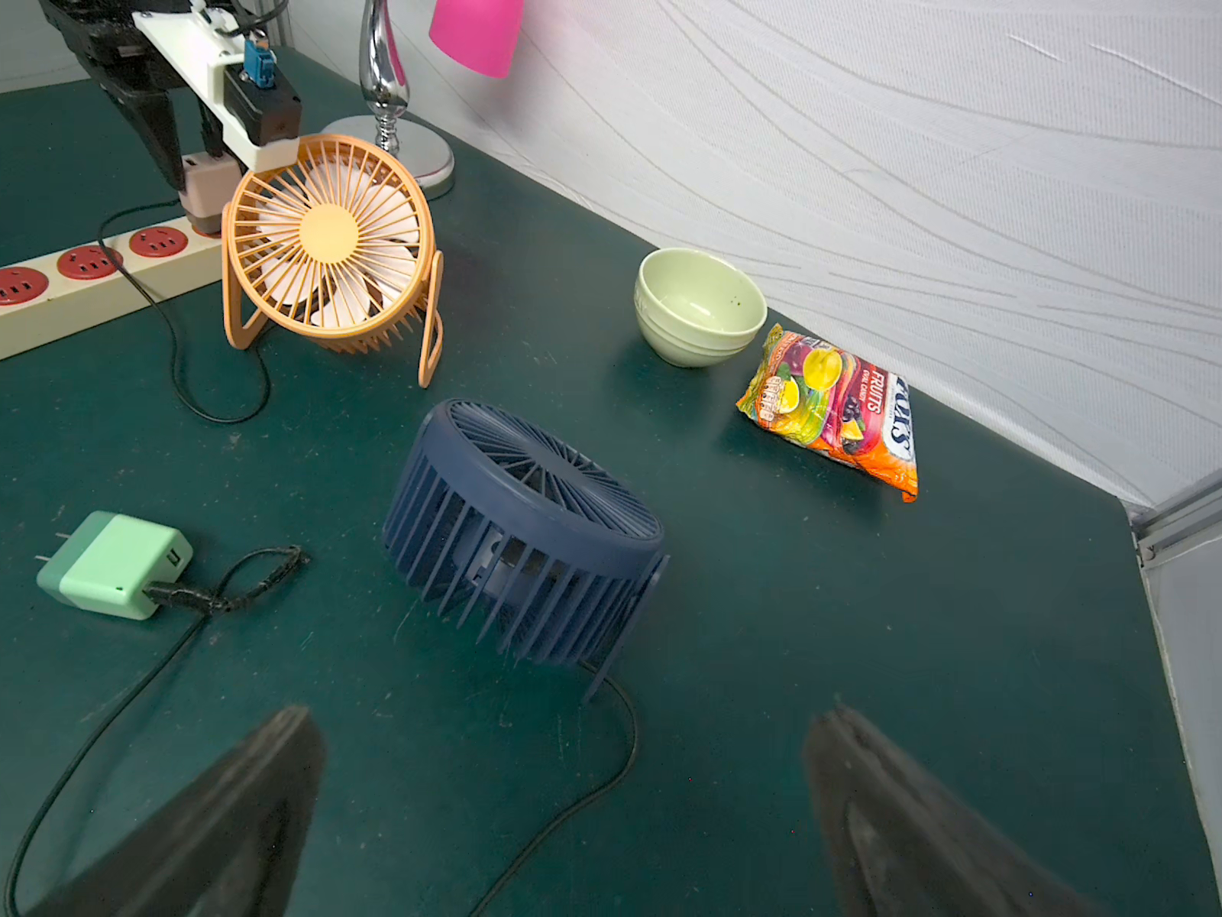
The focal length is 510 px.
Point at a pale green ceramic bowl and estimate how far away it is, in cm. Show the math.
Pixel: (699, 303)
Edges: (634, 294), (760, 326)
Size in the image = √((760 − 634)² + (326 − 294)²) = 130 px
Physical size ≈ 12.0 cm
Distance from the camera = focal length × physical size / size in the image = 510 × 12.0 / 130 = 47.1 cm
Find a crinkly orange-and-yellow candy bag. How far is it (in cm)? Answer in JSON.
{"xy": [825, 399], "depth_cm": 43.2}
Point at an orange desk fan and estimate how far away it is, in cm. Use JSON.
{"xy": [332, 256], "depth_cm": 35.4}
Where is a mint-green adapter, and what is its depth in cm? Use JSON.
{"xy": [123, 552], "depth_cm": 26.0}
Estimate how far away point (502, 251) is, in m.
0.55
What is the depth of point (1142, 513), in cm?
50.6
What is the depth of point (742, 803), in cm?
27.5
